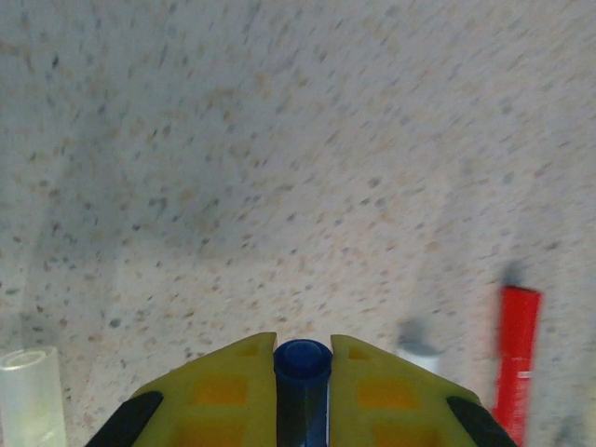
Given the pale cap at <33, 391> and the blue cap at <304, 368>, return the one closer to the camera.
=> The blue cap.
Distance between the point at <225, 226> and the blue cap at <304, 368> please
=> About 6.5 cm.
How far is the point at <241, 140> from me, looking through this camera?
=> About 13.2 cm.
